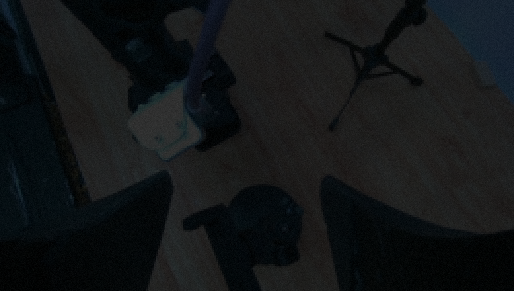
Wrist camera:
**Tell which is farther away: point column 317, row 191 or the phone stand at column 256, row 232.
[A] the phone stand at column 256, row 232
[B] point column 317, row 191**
[B]

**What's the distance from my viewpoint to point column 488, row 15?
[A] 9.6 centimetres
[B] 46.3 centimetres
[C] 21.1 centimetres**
[B]

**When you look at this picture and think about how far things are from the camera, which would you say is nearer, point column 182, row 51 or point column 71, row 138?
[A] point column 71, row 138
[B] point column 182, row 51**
[B]

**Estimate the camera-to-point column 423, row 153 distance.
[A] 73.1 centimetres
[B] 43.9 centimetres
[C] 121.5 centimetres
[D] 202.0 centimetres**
[B]

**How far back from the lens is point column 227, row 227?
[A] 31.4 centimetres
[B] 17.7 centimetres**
[B]

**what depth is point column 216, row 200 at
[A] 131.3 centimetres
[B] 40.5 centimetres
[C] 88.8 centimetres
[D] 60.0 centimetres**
[B]

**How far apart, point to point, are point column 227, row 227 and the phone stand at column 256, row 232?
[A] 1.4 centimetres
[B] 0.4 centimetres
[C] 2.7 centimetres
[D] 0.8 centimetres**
[C]

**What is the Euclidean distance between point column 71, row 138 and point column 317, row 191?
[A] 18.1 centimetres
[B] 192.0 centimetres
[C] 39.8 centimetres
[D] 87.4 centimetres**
[C]

